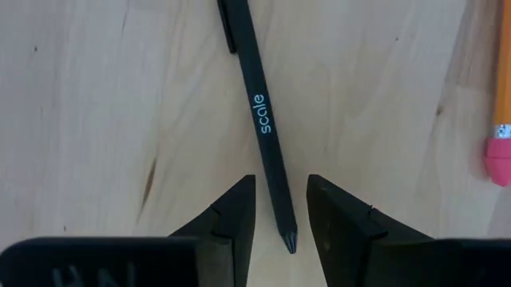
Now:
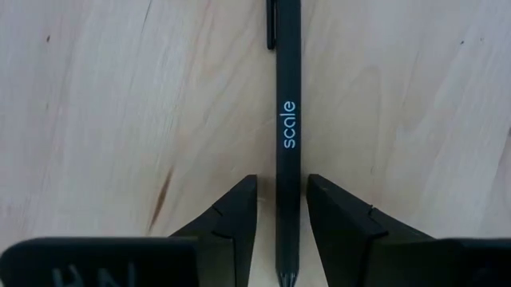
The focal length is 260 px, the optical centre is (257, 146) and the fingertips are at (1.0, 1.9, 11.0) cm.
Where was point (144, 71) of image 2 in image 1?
[127, 75]
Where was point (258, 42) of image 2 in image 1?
[222, 46]
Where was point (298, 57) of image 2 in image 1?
[255, 59]
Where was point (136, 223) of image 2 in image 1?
[128, 211]
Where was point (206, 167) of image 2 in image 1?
[186, 155]
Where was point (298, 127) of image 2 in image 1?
[270, 115]
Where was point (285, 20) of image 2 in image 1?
[242, 29]
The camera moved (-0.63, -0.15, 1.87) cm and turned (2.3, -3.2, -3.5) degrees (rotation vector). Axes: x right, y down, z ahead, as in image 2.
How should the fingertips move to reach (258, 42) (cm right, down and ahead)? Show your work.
Same point in image 1: (222, 46)
Lens distortion: small
Corrected for the turn = (222, 46) rotated by (-2.3, 3.2, 3.5) degrees = (243, 57)
Shift in x = 243 - 258 = -15 px
Pixels from centre = 243 - 257 = -14 px
Depth = (focal length · move right - pixels from centre · move ahead) / shift = (260 · (-0.63) - (-14) · 1.87) / (-15) = (-163.8 - (-26.18)) / (-15) = -137.62 / (-15) = 9.2 cm
Right of the camera = (x - centre x) · depth / focal length = (258 - 257) · 9.2 / 260 = 0.0 cm
Down from the camera = (y - centre y) · depth / focal length = (42 - 146) · 9.2 / 260 = -3.7 cm
Offset = (right, down, depth) - fingertips = (0.0, -3.7, 9.2) - (1.0, 1.9, 11.0) = (-1.0, -5.6, -1.8) cm
Is that point where the fingertips would close? no
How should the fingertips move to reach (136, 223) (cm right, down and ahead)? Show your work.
Same point in image 1: (128, 211)
Lens distortion: small, but the shift is too small to rely on once the turn is undone
Depth ≈ 10.2 cm
Right of the camera = (x - centre x) · depth / focal length = (136 - 257) · 10.2 / 260 = -4.7 cm
Down from the camera = (y - centre y) · depth / focal length = (223 - 146) · 10.2 / 260 = 3.0 cm
Offset = (right, down, depth) - fingertips = (-4.7, 3.0, 10.2) - (1.0, 1.9, 11.0) = (-5.7, 1.1, -0.8) cm
Is that point where the fingertips would close? no
